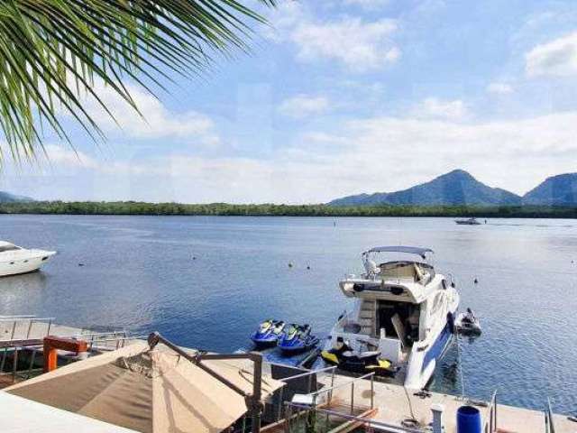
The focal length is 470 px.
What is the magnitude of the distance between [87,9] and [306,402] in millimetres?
9847

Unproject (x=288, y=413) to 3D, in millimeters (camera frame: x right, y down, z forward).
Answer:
(9, 4098, 9797)

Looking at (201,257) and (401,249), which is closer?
(401,249)

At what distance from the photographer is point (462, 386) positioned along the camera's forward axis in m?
22.2

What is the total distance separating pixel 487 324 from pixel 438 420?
29753 mm

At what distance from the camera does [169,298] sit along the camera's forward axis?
41.1 meters

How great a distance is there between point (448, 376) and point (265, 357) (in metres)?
9.44

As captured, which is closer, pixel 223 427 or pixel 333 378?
pixel 223 427

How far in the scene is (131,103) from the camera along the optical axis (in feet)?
5.33

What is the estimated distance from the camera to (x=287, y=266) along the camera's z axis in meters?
64.2

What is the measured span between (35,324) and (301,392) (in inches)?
595

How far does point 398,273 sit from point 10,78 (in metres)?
25.8

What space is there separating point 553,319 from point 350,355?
25.1m

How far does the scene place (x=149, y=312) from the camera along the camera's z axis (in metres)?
35.7

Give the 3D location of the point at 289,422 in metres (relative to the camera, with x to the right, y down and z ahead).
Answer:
(0.03, 4.59, 10.49)

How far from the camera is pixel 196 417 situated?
21.6 feet

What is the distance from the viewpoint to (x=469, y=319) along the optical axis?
32125 millimetres

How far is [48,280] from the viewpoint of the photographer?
47656mm

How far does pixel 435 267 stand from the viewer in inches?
2571

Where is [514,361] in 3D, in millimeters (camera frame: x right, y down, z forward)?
(12529, 8028, 26125)

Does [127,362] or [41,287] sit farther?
[41,287]

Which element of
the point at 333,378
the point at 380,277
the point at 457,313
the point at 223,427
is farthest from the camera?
the point at 457,313

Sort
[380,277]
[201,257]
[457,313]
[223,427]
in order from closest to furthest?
[223,427], [380,277], [457,313], [201,257]
